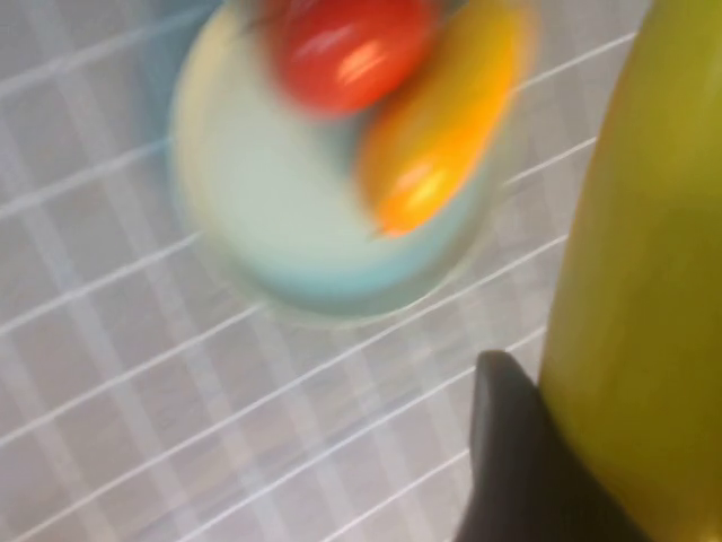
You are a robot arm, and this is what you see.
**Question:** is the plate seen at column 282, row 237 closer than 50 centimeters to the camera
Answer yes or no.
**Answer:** Yes

